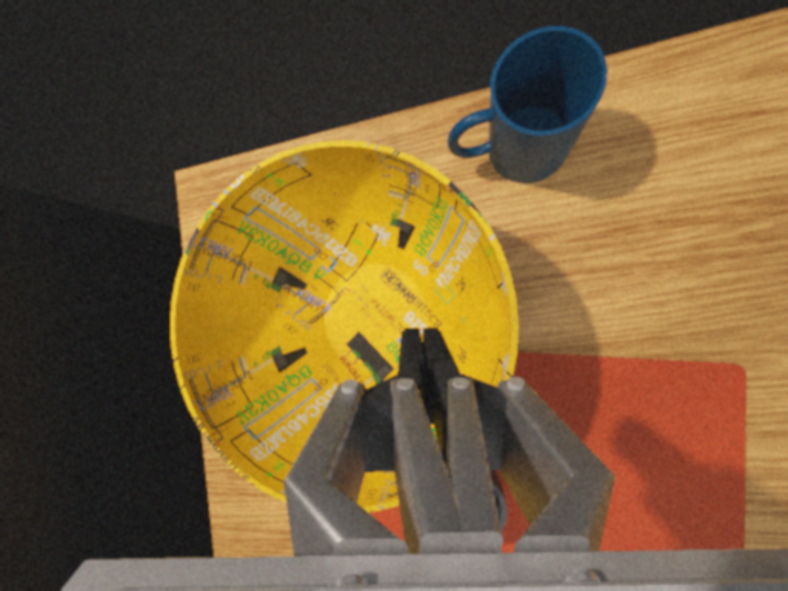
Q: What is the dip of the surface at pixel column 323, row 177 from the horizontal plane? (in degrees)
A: 72°.
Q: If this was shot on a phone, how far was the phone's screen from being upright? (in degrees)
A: 76°.
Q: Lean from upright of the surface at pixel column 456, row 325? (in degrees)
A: 41°.
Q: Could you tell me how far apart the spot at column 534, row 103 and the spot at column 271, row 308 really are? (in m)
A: 0.317 m.
